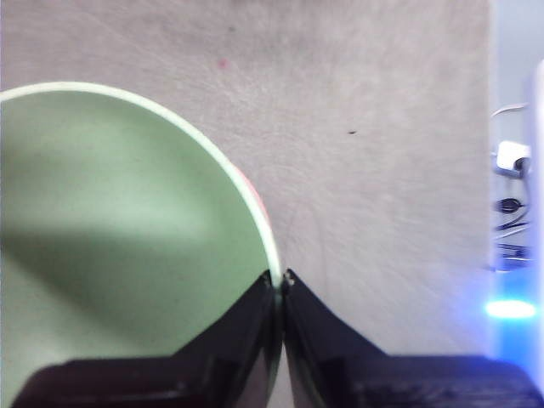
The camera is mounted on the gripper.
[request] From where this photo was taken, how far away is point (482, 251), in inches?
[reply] 13.0
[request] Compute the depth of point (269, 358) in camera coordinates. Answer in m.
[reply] 0.111
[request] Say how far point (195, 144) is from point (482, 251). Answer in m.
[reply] 0.280
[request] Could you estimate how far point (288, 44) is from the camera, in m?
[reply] 0.371
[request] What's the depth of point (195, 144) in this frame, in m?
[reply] 0.150
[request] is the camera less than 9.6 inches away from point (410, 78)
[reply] No
